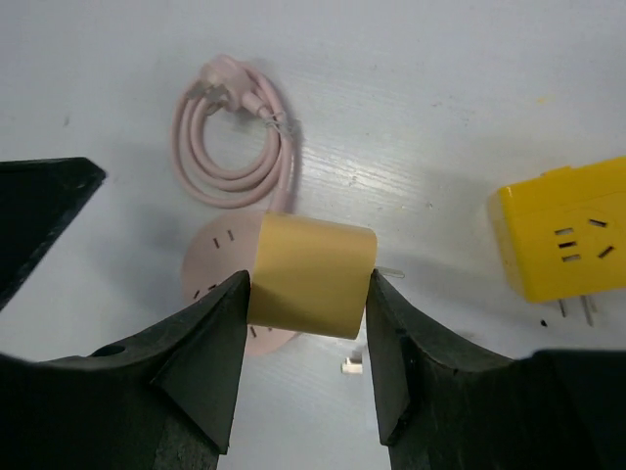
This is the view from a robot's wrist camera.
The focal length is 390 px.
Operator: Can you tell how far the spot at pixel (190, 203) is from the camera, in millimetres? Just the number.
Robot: 307
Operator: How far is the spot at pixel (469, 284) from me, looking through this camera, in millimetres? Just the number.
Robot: 245
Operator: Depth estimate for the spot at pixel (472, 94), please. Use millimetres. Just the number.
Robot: 245
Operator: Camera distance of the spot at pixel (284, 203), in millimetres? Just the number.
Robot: 275
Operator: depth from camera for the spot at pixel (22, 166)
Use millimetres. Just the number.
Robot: 151
